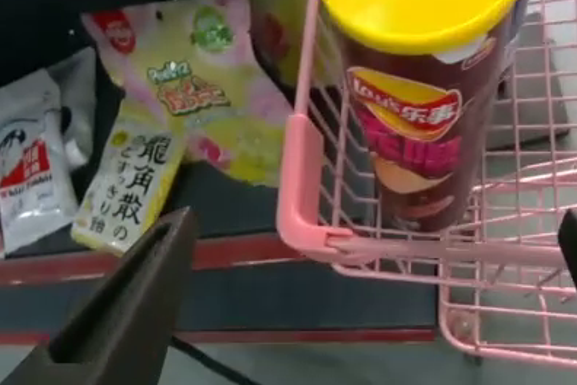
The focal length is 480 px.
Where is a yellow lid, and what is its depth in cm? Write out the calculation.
Position in the image: (404, 15)
Edge pixels: (332, 16), (503, 16)
Apparent size = 503 - 332 = 171 px
Physical size ≈ 5.5 cm
Distance from the camera = focal length * physical size / apparent size = 480 * 5.5 / 171 = 15.4 cm
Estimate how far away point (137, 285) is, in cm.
9.2
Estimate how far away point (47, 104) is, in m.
0.630
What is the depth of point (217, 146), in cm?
47.4
